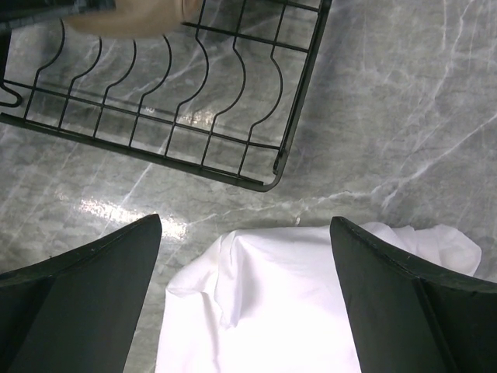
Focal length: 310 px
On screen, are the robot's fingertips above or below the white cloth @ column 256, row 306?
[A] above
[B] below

[A]

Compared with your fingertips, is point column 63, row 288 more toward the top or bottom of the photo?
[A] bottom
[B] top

[A]

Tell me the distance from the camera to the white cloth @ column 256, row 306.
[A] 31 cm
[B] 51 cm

[A]

